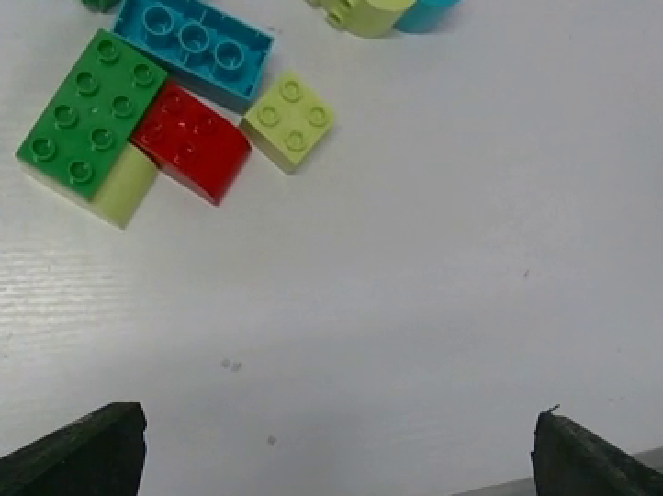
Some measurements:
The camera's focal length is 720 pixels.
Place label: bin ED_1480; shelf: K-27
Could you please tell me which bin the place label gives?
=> The place label gives bin ED_1480.
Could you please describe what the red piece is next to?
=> The red piece sits between the green block with eight studs and the small yellow-green block with four studs.
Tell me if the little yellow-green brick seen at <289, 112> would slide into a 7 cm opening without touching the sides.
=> yes
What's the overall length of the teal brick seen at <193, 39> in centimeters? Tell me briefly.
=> Around 6.6 cm, longest side.
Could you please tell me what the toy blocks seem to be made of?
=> They seem to be made of plastic.
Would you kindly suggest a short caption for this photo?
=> Colourful toy bricks on a white surface
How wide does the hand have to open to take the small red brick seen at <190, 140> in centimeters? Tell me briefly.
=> 4.5 cm, roughly.
